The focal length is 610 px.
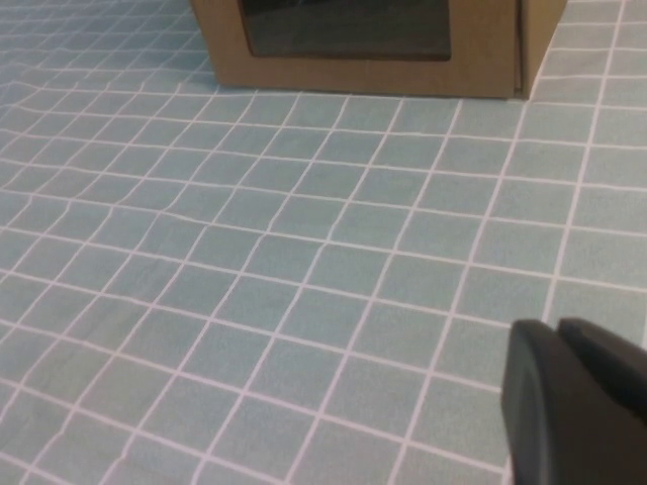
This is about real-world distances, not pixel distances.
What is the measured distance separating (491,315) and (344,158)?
18.3cm

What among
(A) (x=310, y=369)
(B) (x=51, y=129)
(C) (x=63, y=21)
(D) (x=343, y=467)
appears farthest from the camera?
(C) (x=63, y=21)

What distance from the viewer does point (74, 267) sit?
0.449 meters

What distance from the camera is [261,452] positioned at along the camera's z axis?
1.012ft

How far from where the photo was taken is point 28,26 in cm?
84.0

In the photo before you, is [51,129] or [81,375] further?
[51,129]

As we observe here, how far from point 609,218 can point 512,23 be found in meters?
0.149

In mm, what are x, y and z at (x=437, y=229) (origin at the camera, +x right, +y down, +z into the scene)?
(77, -13, 387)

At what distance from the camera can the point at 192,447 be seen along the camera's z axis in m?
0.320

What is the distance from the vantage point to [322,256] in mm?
395

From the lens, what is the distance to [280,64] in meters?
0.525

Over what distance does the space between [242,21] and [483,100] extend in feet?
0.680

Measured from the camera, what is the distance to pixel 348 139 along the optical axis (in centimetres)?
47.6

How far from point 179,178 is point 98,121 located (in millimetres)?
158

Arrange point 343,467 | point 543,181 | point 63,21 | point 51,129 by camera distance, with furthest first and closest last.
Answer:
point 63,21 → point 51,129 → point 543,181 → point 343,467

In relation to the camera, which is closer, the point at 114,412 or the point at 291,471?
the point at 291,471

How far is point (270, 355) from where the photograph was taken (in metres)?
0.349

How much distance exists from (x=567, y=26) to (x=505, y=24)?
0.130 m

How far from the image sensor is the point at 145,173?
0.514 m

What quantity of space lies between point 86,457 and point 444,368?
19.7 centimetres

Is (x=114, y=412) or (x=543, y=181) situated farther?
(x=543, y=181)

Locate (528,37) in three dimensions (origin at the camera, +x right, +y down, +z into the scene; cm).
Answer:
(14.4, -14.4, 41.7)

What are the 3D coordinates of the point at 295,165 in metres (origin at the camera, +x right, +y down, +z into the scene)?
(-0.015, -0.065, 0.471)
